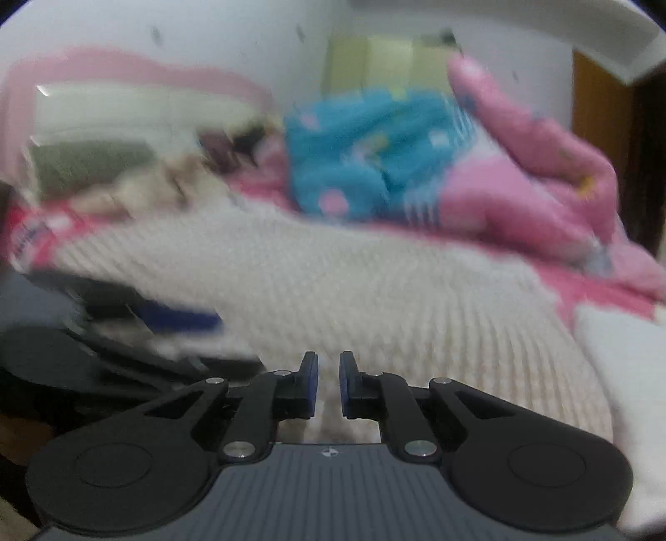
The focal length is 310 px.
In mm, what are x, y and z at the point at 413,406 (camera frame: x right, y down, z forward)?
(21, 31, 74)

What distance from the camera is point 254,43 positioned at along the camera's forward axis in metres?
1.345

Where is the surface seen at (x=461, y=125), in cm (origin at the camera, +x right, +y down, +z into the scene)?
(37.6, -47.2, 76.6)

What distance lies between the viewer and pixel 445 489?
0.044m

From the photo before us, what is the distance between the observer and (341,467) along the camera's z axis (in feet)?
0.171

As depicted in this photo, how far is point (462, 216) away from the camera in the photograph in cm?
61.4

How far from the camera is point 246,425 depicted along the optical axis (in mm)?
64

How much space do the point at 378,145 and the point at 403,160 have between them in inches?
3.91

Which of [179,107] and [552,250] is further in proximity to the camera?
[179,107]

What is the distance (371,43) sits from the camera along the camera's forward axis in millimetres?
1798

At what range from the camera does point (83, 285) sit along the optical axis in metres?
0.136

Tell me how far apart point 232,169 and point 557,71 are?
2.550 metres

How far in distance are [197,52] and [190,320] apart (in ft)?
5.002

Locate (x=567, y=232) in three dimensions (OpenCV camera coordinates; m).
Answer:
(0.536, -0.126, 0.554)

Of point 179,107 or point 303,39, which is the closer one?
point 179,107

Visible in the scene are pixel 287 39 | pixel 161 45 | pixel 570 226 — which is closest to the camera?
pixel 570 226

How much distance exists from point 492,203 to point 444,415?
628 mm

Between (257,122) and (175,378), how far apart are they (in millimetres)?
1396

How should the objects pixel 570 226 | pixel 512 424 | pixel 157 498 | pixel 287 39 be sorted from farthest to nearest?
1. pixel 287 39
2. pixel 570 226
3. pixel 512 424
4. pixel 157 498

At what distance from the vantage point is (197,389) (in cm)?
7.9

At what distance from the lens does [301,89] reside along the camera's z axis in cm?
186.1

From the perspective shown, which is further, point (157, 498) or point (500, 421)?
point (500, 421)

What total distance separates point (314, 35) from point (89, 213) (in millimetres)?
2203
